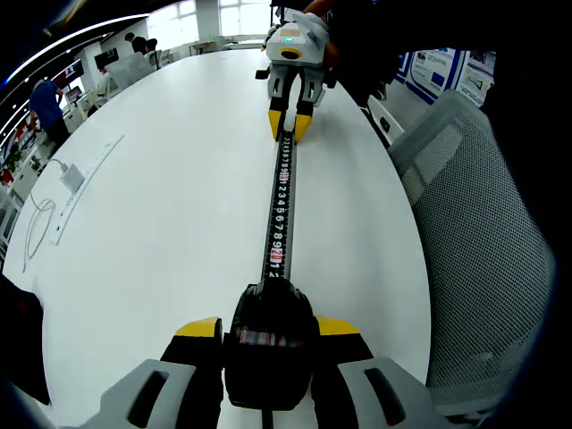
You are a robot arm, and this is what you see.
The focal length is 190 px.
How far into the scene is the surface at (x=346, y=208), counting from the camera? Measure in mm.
218 mm
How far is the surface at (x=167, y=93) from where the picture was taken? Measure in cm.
44.8 cm
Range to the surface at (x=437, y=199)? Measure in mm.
207 mm
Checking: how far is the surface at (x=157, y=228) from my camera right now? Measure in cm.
19.3 cm
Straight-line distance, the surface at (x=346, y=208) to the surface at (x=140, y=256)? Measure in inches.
9.8 in
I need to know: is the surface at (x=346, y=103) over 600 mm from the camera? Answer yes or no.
No
